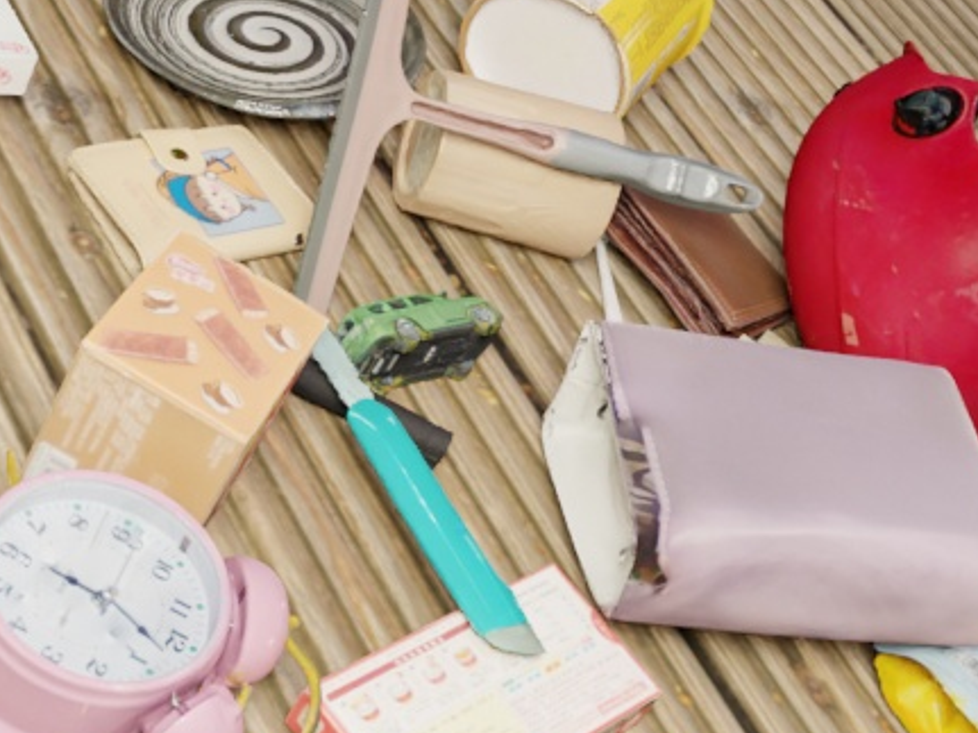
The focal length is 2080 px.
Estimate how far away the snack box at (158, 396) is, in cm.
87.0
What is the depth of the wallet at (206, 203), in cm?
103.7
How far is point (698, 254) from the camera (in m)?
1.165
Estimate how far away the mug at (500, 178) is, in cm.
114.6
